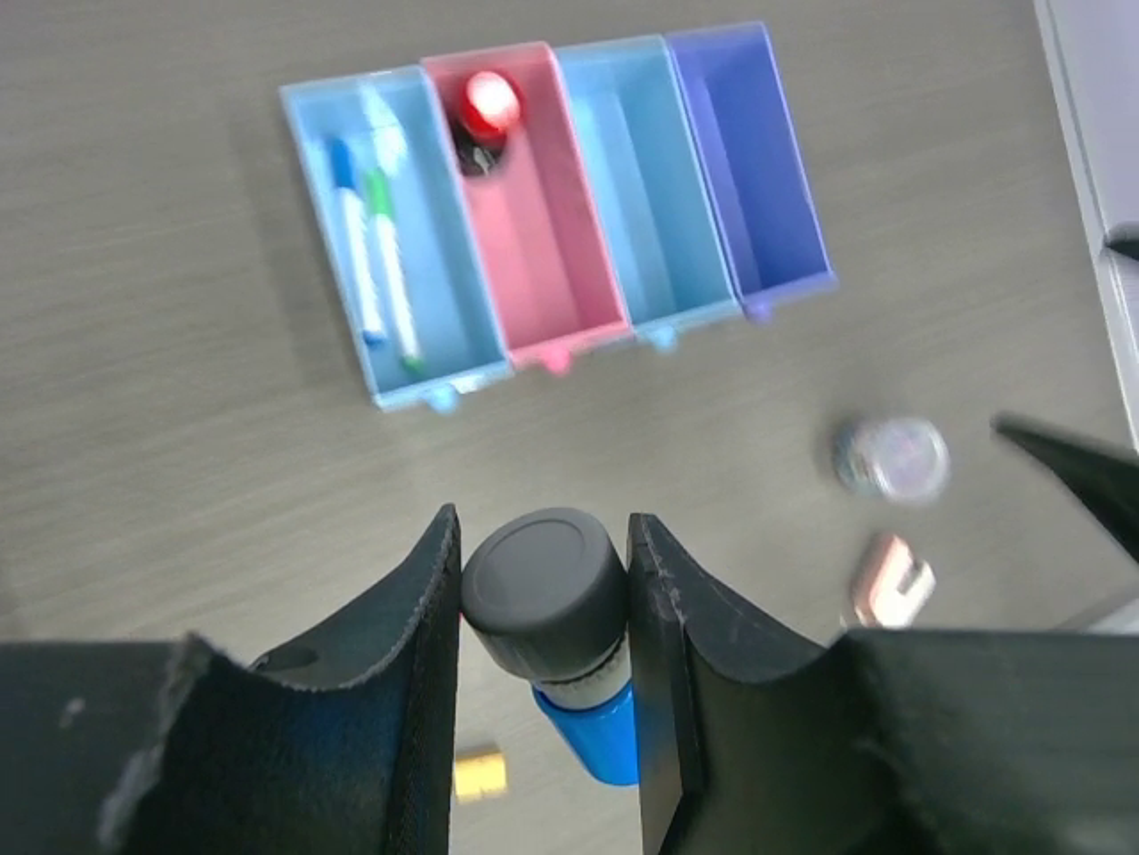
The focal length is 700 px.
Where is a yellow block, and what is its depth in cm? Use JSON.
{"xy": [481, 773], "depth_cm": 44.1}
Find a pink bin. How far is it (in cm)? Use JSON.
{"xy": [540, 239], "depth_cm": 46.3}
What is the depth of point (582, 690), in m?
0.140
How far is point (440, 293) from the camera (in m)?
0.442
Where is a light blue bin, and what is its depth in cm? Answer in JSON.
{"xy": [456, 328], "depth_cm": 44.5}
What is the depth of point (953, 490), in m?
0.577
